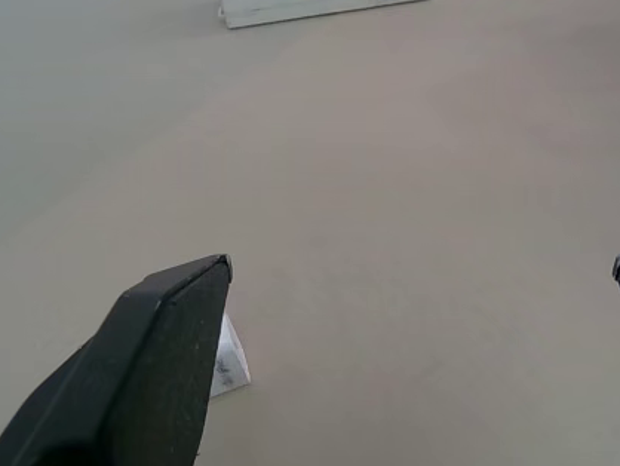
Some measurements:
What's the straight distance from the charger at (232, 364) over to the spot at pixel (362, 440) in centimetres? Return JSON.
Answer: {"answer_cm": 6.4}
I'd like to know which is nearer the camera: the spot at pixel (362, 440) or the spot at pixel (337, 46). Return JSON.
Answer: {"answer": "spot at pixel (362, 440)"}
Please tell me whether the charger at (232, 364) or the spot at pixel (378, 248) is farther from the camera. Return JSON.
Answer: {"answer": "spot at pixel (378, 248)"}
